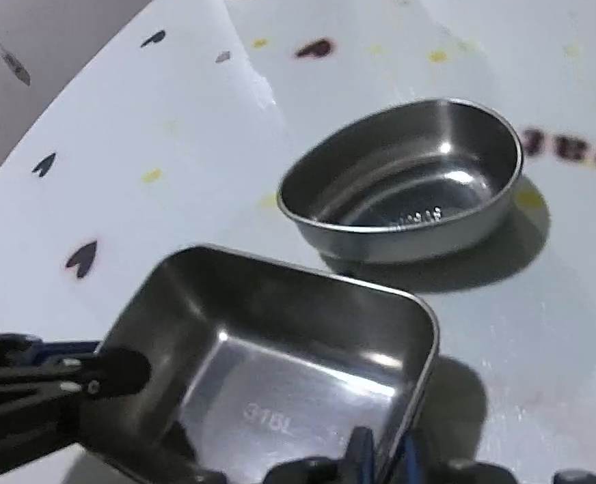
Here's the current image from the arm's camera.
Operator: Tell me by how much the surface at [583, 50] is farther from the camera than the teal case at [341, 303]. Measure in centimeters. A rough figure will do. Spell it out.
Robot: No teal case in view.
Operator: distance the surface at [491, 449] and the tray at [283, 353]
Measure in centimeters. A rough figure will do. Spell it out.
Robot: Ten centimetres.
